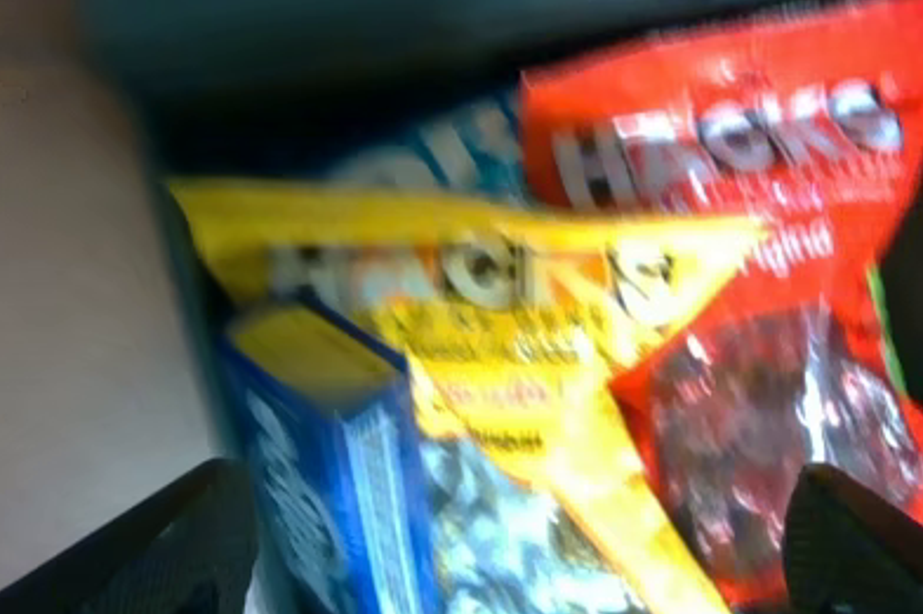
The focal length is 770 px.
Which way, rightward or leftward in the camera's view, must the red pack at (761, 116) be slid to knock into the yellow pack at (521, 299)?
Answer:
leftward
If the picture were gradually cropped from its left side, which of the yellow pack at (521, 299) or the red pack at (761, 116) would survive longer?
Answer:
the red pack
